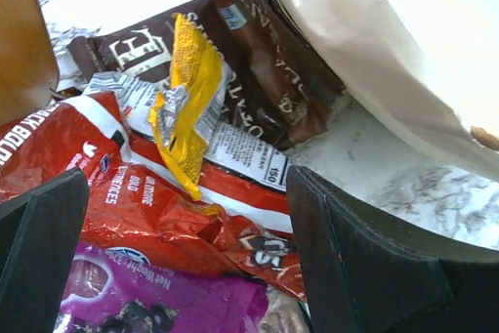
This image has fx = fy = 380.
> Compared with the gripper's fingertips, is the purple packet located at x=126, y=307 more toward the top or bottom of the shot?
bottom
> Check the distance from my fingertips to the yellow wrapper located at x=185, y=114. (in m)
~0.085 metres
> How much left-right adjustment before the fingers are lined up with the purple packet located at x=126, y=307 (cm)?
3.3 centimetres to the left
